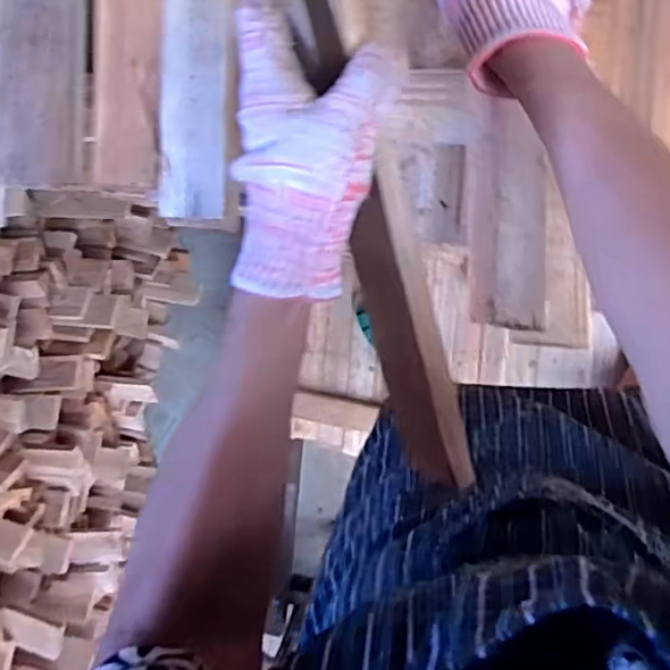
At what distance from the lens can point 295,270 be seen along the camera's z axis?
1.092 feet

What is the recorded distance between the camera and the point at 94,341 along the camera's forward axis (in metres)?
1.189

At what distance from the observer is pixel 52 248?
112.5 cm

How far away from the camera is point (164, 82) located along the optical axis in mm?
480

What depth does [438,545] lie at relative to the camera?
19.58 inches

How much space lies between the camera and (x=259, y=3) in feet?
0.993

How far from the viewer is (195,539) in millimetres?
355

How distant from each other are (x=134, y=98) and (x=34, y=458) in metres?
0.760

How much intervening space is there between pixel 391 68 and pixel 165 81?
23.6 cm

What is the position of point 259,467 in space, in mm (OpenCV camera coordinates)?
(-37, 62, 377)

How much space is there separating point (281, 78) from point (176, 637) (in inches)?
10.33

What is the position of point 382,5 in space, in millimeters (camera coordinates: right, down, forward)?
(36, -257, 479)

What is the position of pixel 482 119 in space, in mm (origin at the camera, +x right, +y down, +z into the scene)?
(100, -149, 432)

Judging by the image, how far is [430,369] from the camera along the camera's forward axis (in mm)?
387

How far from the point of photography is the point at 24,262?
1075mm
